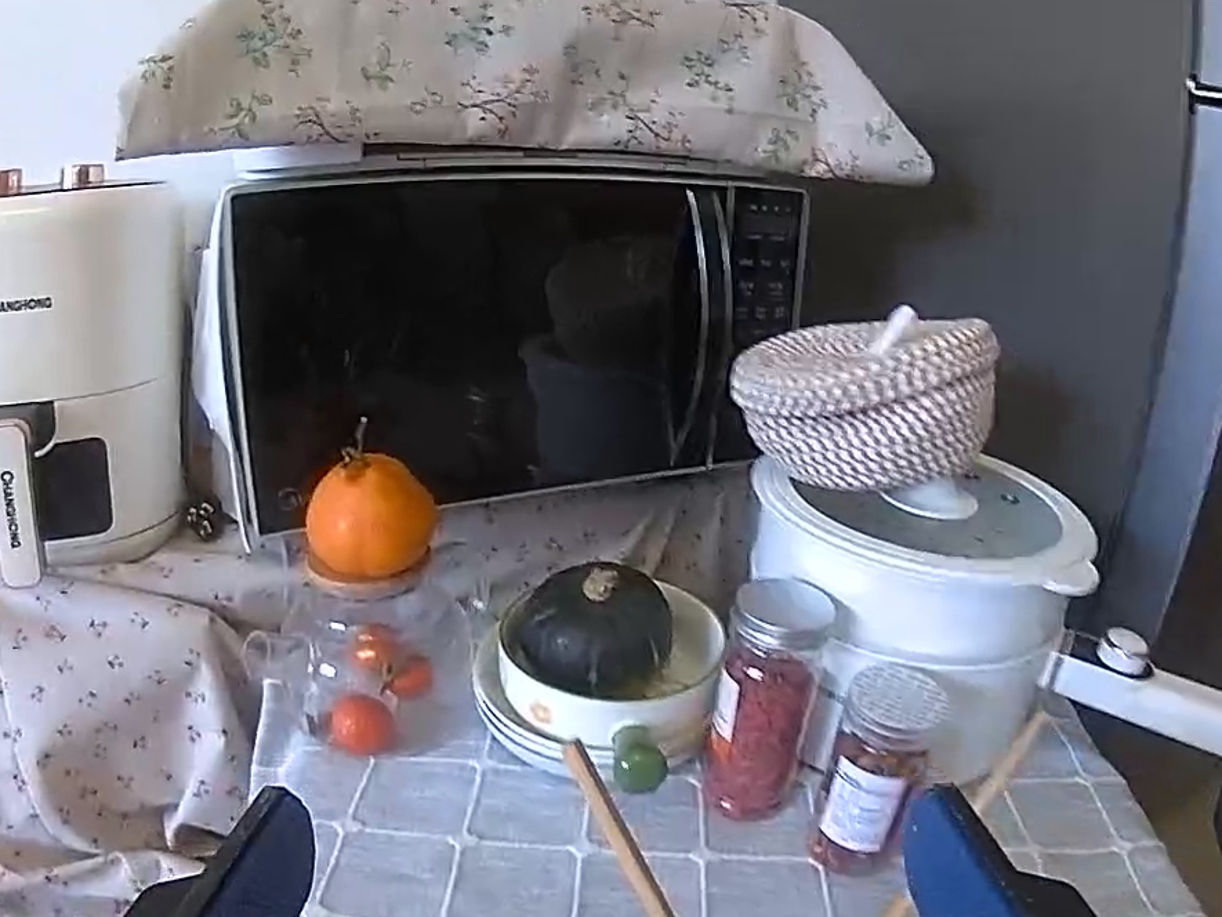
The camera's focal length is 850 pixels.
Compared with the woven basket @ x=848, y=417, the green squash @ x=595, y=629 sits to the left in the photo.
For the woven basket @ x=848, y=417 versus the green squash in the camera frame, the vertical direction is up.
